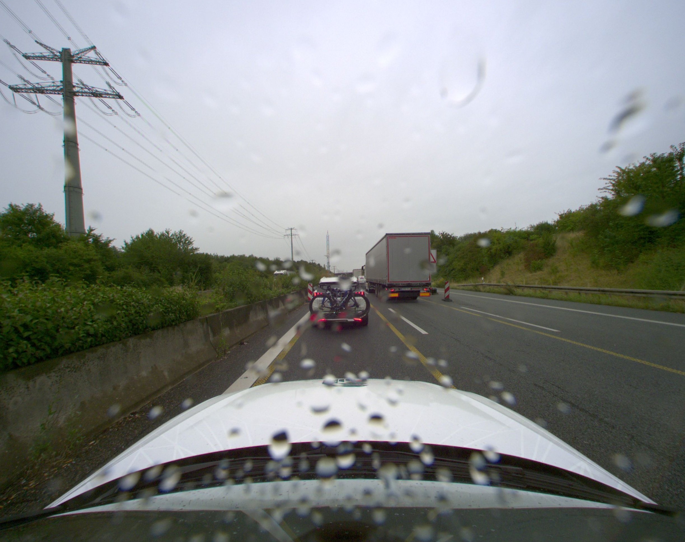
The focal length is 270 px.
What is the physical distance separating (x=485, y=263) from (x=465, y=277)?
354 cm

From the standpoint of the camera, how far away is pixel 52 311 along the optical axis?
103 inches

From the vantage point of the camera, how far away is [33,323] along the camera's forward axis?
243cm

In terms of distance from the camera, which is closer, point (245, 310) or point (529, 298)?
point (245, 310)

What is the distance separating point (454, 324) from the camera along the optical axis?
330 inches

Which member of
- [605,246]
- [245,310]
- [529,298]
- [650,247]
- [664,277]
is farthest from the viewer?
[605,246]

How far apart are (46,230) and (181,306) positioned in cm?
3791

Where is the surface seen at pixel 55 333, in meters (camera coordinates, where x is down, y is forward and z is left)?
(0.60, 2.61, 2.79)

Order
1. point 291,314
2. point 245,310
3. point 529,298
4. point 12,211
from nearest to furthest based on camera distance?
point 245,310
point 291,314
point 529,298
point 12,211

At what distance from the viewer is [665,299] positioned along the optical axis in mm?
12300

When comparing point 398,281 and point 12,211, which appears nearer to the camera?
point 398,281

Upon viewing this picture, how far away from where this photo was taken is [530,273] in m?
25.7

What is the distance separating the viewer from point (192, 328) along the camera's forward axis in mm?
4781

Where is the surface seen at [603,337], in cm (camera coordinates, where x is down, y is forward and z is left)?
(154, 639, -613)

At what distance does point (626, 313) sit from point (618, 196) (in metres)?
21.7

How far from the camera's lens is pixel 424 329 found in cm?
766

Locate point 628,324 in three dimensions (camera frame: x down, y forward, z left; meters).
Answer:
(1.54, 7.93, -8.33)

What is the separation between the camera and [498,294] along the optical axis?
2071cm

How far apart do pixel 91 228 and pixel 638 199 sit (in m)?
55.7

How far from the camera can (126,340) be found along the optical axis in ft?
11.0

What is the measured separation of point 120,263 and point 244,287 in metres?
39.7

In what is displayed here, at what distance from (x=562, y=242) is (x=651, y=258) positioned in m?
11.9

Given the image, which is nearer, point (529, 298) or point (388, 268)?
point (388, 268)
